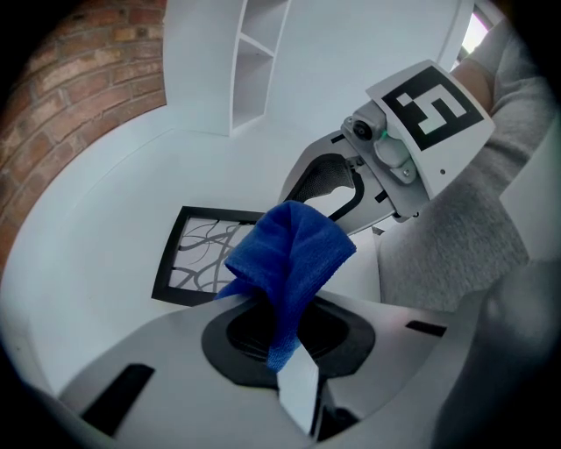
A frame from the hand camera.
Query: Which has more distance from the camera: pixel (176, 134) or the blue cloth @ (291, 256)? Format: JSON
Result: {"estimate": "pixel (176, 134)"}
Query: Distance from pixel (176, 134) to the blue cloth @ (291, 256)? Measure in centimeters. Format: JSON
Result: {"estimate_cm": 44.6}
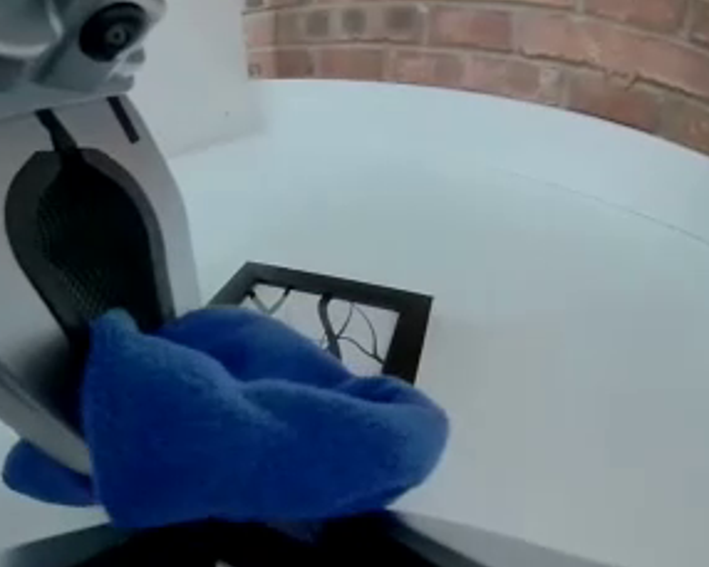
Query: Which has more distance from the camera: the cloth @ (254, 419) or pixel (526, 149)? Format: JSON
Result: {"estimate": "pixel (526, 149)"}
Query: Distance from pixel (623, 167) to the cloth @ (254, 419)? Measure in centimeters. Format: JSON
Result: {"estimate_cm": 43.9}
